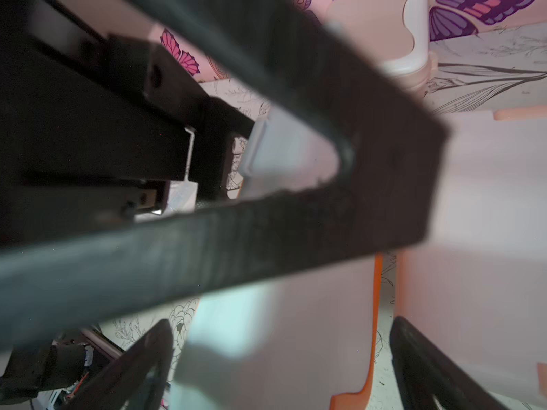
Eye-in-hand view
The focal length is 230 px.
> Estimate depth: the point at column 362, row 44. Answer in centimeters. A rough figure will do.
31 centimeters.
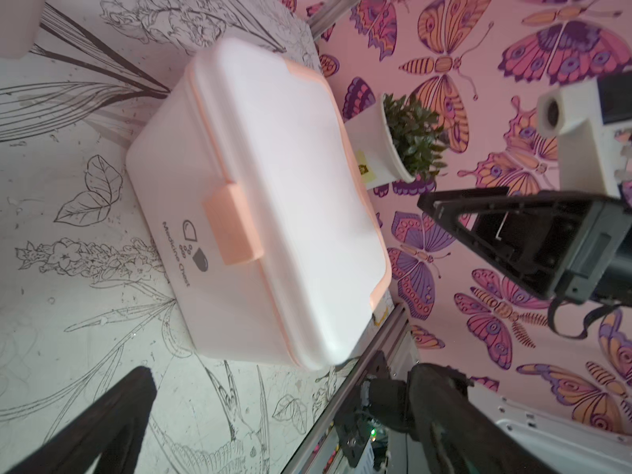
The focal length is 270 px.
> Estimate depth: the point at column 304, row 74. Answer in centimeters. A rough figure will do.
22 centimeters.
